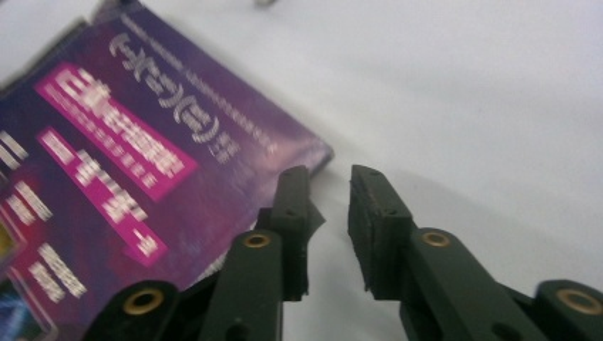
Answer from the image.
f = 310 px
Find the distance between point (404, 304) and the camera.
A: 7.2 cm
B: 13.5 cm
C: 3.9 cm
A
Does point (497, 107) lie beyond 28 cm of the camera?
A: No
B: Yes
A
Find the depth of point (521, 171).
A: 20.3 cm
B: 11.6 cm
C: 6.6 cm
B
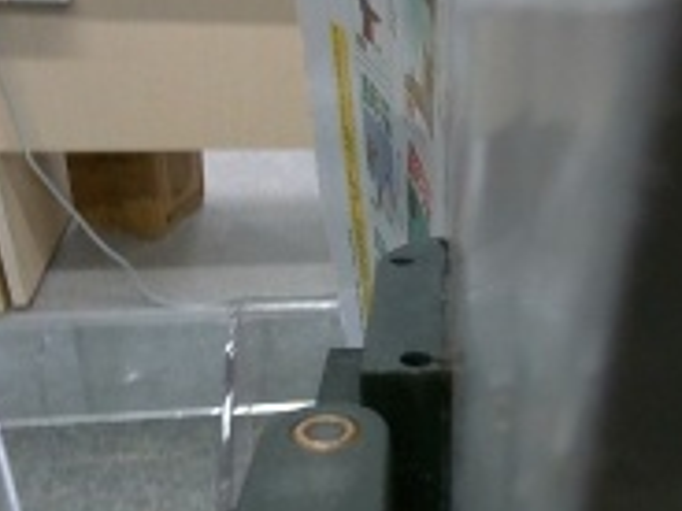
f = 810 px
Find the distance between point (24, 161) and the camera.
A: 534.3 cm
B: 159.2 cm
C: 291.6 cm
B
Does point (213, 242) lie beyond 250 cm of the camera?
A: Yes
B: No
B
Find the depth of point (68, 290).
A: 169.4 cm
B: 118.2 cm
A
